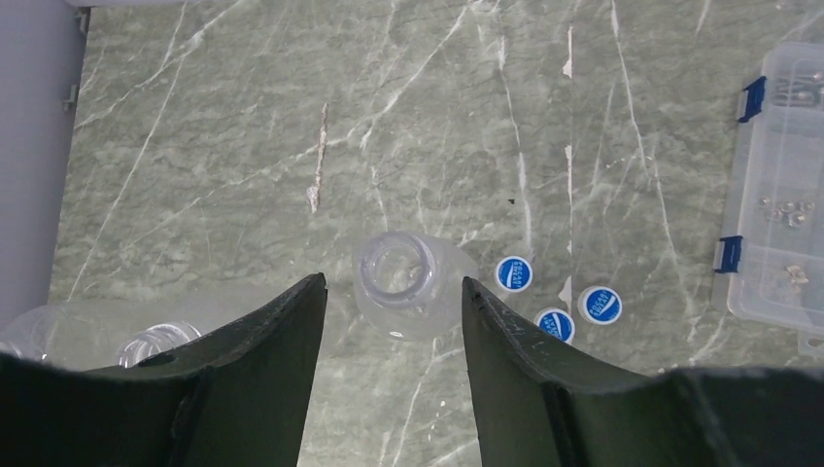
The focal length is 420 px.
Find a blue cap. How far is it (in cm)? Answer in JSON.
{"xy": [513, 271], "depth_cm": 33.9}
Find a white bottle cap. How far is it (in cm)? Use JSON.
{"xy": [599, 302], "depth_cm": 32.5}
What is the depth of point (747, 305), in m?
0.283
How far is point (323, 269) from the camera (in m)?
0.379
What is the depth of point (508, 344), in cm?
8.6
